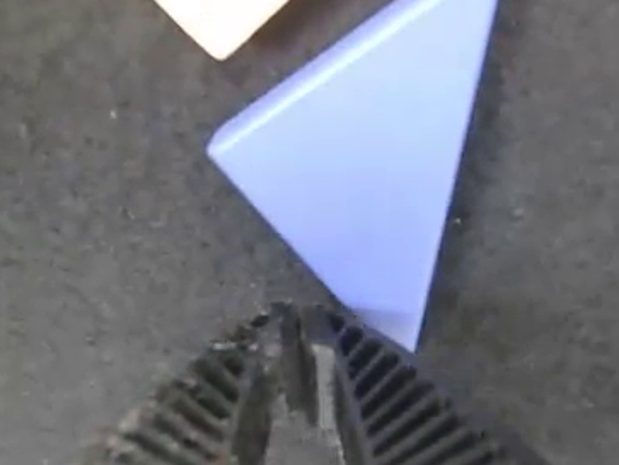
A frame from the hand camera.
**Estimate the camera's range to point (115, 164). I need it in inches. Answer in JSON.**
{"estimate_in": 4.9}

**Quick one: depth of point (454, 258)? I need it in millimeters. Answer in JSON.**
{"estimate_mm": 127}

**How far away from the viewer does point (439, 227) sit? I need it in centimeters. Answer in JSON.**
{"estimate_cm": 12.2}

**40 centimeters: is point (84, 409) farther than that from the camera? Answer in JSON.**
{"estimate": false}

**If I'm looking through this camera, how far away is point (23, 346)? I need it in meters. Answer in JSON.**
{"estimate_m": 0.149}

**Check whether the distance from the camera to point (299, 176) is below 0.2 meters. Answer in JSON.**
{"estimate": true}

